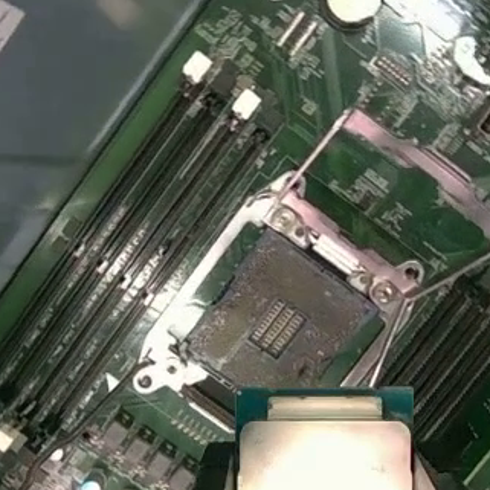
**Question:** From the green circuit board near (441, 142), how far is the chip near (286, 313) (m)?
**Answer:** 0.087 metres

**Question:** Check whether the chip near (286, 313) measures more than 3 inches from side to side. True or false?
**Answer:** False

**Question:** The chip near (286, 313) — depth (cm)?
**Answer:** 22.8 centimetres

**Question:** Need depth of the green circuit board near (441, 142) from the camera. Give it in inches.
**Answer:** 8.9 inches

